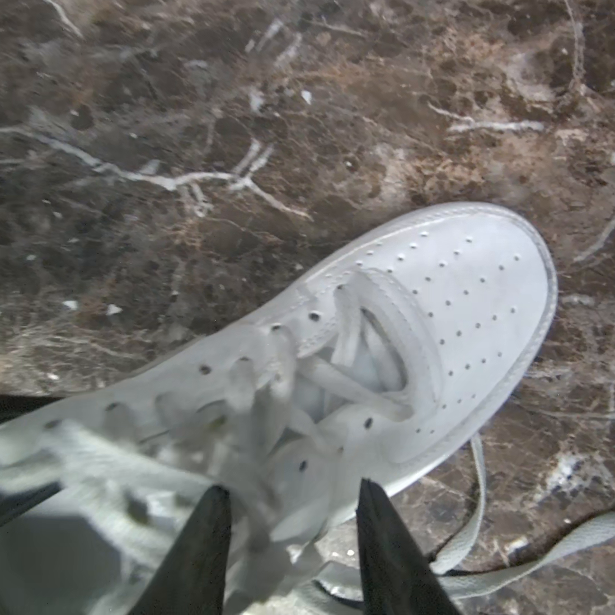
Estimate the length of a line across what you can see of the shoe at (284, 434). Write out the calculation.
True size ≈ 16.7 cm
Opposite edges: (97, 532), (557, 292)
Apparent size = √((557 − 97)² + (532 − 292)²) = 519 px
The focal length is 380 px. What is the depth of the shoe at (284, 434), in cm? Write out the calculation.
Distance = focal length × true size ÷ apparent size = 380 × 16.7 ÷ 519 = 12.2 cm
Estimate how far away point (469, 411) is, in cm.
14.0
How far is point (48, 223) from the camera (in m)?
0.236
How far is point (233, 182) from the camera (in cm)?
22.3
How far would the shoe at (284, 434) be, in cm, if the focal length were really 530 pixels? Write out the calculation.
Distance = focal length × true size ÷ apparent size = 530 × 16.7 ÷ 519 = 17.1 cm
